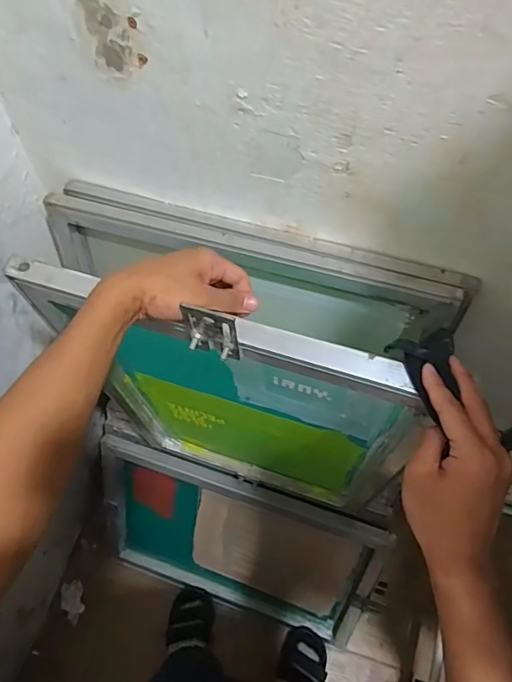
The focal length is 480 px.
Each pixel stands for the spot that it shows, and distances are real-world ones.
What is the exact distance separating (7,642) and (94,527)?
1.067 feet

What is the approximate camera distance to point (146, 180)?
2.518 ft

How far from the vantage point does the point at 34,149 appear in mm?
794

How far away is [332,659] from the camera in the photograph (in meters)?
1.273

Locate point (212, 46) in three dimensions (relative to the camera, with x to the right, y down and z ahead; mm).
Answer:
(-48, -328, 539)

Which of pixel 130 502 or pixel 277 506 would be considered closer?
pixel 277 506

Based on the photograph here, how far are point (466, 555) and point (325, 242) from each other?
1.599 ft

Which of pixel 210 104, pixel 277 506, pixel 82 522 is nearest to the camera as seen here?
pixel 210 104

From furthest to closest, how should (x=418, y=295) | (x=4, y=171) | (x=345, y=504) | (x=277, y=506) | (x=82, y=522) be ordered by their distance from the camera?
1. (x=82, y=522)
2. (x=277, y=506)
3. (x=345, y=504)
4. (x=4, y=171)
5. (x=418, y=295)

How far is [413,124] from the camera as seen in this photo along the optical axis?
1.770 ft

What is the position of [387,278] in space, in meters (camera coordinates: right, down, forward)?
(0.189, -0.090, 0.694)

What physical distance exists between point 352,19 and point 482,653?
1.792ft

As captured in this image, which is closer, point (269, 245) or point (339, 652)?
point (269, 245)

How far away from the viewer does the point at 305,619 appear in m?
1.249

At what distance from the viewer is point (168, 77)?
0.591m

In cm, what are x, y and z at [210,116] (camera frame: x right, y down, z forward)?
(-5.7, -28.6, 61.6)

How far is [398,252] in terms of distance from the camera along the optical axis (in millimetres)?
710

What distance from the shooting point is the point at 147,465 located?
3.640 feet

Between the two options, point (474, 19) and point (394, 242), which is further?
point (394, 242)

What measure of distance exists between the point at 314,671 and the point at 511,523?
68.5 centimetres

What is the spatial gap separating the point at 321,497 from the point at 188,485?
0.321 metres

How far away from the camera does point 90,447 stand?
1271mm

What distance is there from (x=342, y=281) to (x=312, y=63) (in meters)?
0.299
